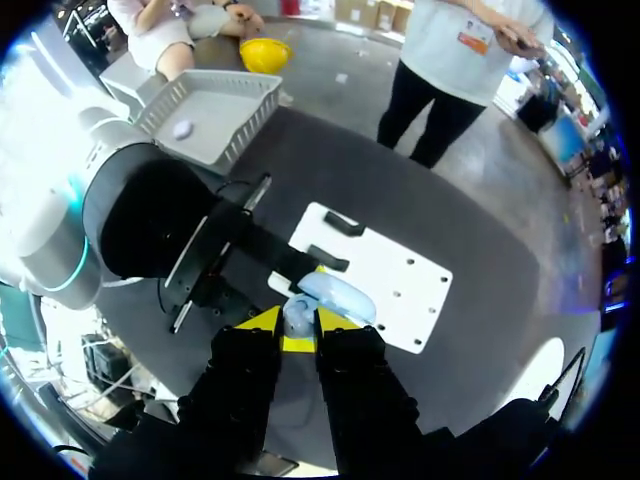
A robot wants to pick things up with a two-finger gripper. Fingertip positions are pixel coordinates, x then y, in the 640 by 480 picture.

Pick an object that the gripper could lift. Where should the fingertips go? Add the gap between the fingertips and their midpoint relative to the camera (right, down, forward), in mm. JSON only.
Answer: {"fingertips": [[172, 142], [195, 122]], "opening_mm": 75, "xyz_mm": [-298, -245, 407]}

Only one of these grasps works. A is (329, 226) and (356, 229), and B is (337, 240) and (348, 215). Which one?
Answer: B

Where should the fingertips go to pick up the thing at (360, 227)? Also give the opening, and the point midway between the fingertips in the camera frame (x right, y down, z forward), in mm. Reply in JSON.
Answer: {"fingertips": [[337, 238], [347, 217]], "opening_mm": 39, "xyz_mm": [57, -9, 340]}

